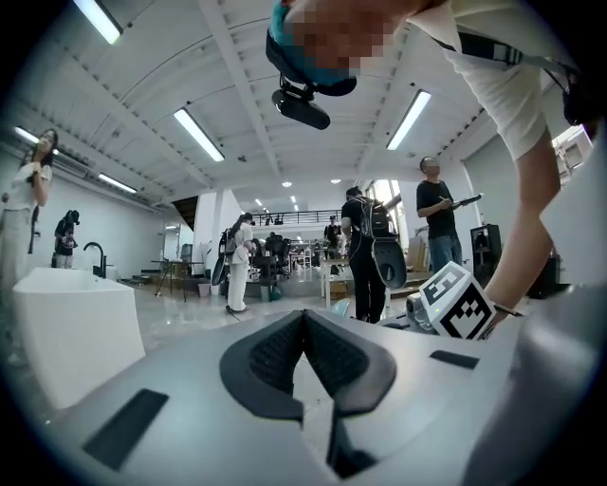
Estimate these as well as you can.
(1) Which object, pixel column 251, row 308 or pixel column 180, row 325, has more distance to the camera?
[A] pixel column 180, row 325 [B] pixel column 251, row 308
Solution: B
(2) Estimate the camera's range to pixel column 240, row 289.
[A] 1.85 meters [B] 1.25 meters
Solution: A
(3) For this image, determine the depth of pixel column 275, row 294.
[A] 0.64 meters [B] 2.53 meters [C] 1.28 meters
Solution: B
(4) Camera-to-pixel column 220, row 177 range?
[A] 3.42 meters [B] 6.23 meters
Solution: A
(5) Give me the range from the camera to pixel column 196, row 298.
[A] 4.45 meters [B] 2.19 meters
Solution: B
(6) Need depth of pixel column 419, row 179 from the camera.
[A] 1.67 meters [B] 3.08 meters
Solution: B
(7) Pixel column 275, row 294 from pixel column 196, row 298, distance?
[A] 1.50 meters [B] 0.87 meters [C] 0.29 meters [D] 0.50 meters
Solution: A
